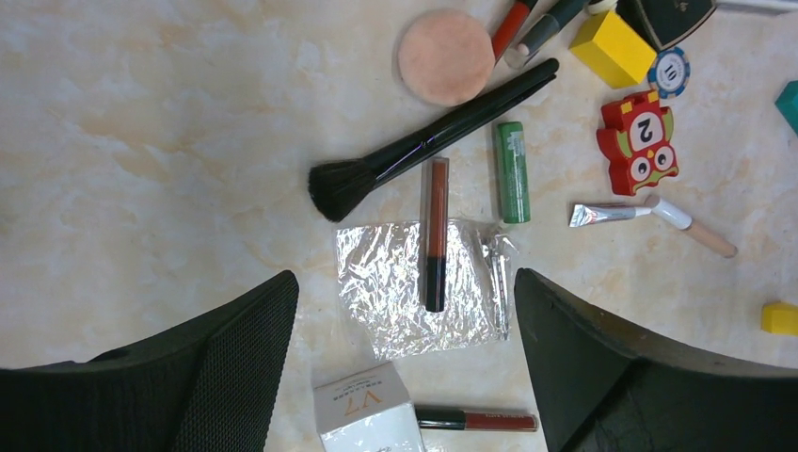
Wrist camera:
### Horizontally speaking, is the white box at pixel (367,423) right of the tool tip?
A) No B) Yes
A) No

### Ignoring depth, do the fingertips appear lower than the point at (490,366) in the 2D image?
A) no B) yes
A) no

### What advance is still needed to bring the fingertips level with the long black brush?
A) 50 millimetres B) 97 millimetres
B) 97 millimetres

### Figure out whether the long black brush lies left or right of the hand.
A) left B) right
A) left

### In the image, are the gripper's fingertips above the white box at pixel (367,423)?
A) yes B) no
A) yes

